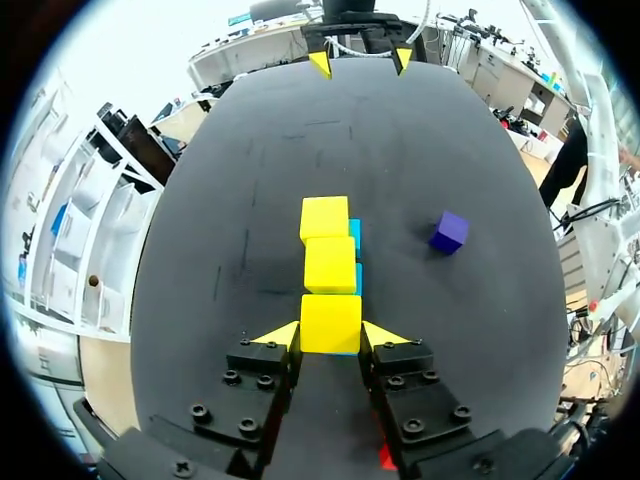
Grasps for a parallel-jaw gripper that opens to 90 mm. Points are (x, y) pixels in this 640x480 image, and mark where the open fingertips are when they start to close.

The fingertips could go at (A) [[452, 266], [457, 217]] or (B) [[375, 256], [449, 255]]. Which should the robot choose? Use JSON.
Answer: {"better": "A", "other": "finger_hits_object"}

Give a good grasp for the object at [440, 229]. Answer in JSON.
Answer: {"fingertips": [[424, 225], [465, 246]]}

